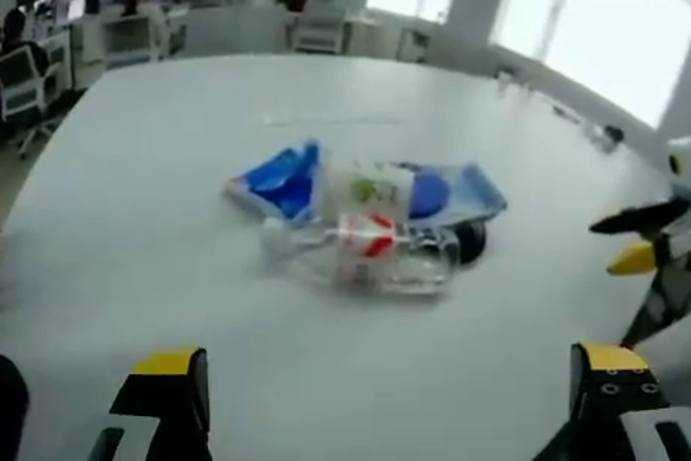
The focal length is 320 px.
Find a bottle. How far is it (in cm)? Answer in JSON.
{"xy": [373, 252], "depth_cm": 25.9}
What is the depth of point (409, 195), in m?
0.294
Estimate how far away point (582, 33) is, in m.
1.806
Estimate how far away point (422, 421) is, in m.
0.196
